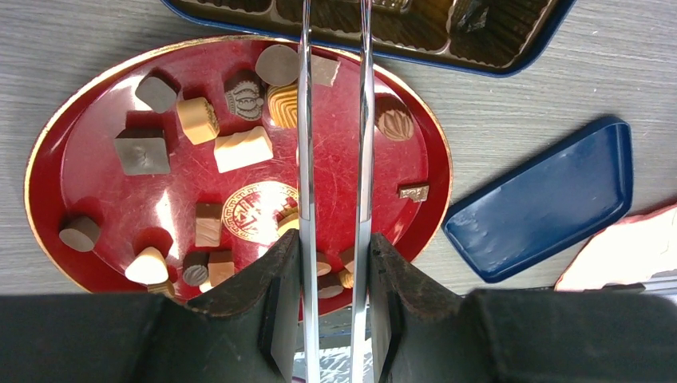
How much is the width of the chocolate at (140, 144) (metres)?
0.028m
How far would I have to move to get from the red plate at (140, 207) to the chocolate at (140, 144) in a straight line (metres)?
0.074m
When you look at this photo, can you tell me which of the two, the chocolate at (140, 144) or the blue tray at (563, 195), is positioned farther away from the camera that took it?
the blue tray
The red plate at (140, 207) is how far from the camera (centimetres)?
25.6cm
